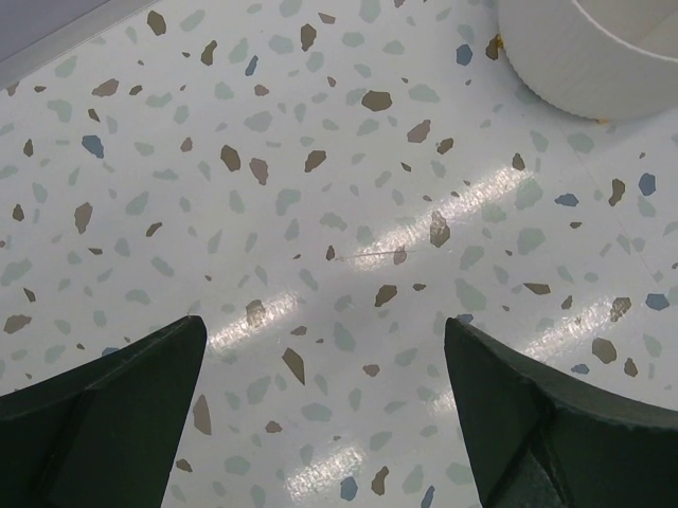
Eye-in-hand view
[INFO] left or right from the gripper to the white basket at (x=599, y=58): right
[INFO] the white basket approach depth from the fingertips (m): 0.14
